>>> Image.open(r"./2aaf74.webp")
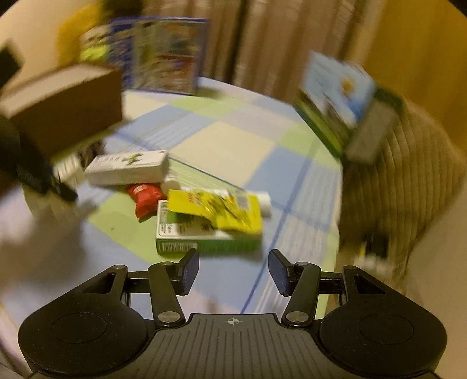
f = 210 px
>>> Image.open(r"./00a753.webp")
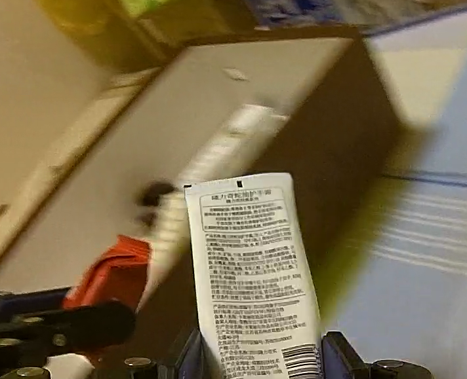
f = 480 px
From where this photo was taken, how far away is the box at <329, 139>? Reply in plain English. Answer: The depth of the box at <329, 139> is 0.336 metres.
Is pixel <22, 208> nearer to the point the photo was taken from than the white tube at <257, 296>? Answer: No.
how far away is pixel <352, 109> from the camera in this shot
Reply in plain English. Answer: From the viewpoint of this photo, pixel <352, 109> is 0.346 metres away.
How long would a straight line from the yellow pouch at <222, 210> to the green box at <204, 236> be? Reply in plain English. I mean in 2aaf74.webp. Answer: The 3D distance between the yellow pouch at <222, 210> and the green box at <204, 236> comes to 0.032 metres.
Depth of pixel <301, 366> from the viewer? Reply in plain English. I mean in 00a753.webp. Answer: Pixel <301, 366> appears at a camera distance of 0.129 metres.
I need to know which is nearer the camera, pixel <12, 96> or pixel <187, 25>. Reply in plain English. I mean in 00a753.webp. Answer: Looking at pixel <12, 96> and pixel <187, 25>, what sits nearer the lens is pixel <187, 25>.
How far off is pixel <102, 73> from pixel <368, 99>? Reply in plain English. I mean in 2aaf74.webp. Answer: The distance separating pixel <368, 99> and pixel <102, 73> is roughly 0.550 metres.
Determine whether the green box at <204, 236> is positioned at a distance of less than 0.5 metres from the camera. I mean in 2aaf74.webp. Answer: Yes.
